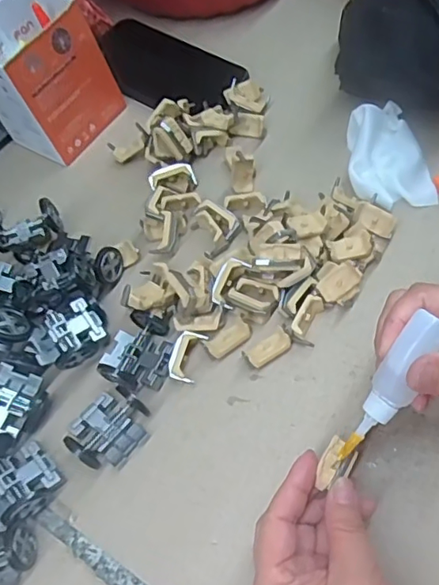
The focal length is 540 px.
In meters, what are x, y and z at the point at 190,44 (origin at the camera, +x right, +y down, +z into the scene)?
(-0.022, -0.242, 0.553)

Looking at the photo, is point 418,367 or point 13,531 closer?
point 418,367

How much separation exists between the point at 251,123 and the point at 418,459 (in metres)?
0.314

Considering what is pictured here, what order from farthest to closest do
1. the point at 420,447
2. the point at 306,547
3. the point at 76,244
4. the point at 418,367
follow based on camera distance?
1. the point at 76,244
2. the point at 420,447
3. the point at 306,547
4. the point at 418,367

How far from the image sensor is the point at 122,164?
490mm

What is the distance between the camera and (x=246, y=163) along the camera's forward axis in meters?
0.430

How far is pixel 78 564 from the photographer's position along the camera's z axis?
1.060 feet

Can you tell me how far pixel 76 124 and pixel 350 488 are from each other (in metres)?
0.380

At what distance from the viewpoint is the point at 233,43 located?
1.768ft

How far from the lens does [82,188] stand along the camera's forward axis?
505 millimetres

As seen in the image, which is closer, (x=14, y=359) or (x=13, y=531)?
(x=13, y=531)

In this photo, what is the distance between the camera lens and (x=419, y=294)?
0.874 ft

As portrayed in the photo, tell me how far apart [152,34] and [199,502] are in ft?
1.539

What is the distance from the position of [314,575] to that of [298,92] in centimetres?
42.0

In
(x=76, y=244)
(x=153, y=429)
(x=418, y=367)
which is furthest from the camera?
(x=76, y=244)

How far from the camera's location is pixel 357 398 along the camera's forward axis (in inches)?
13.12

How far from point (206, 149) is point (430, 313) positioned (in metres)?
0.280

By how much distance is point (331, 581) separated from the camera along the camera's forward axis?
0.774 ft

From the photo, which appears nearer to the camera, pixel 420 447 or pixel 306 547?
pixel 306 547

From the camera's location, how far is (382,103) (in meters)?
0.437

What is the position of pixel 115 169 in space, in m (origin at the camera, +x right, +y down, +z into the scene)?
(-0.083, -0.104, 0.492)

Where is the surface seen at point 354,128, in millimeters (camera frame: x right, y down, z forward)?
(115, -136, 440)

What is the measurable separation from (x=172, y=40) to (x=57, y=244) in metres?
0.275
